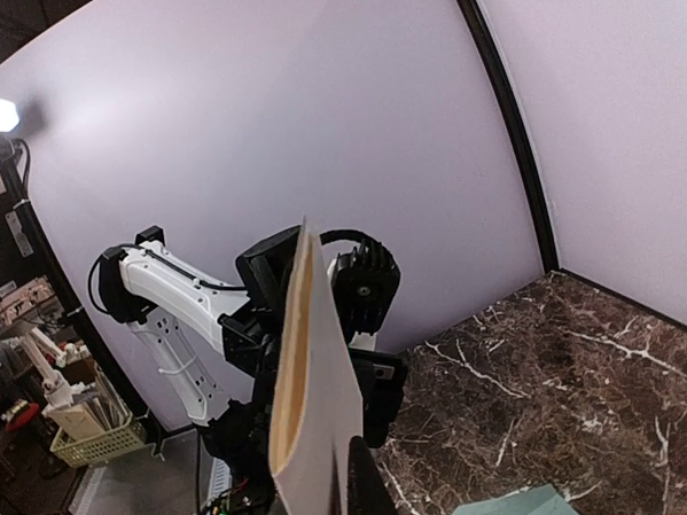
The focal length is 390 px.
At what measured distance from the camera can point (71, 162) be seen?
625mm

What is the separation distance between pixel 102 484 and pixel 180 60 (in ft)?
3.009

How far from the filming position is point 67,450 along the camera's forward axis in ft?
2.443

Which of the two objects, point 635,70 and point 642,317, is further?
point 642,317

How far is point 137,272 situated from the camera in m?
0.427

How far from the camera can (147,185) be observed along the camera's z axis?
668 millimetres

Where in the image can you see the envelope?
(514,513)

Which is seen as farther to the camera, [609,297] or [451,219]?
[451,219]

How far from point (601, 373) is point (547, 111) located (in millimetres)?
491

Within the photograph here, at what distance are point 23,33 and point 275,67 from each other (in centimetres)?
335.1

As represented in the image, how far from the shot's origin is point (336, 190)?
2.432 feet

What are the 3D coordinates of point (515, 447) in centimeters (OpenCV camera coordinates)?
(23.7, 26.0, 46.1)

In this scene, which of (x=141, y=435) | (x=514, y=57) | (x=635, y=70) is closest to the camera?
(x=635, y=70)

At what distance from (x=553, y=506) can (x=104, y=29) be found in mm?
1038

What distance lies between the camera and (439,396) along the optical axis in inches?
24.61

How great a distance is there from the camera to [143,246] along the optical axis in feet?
1.505

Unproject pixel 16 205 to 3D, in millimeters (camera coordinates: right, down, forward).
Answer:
(-662, -103, 601)

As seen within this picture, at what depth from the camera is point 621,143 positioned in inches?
20.30
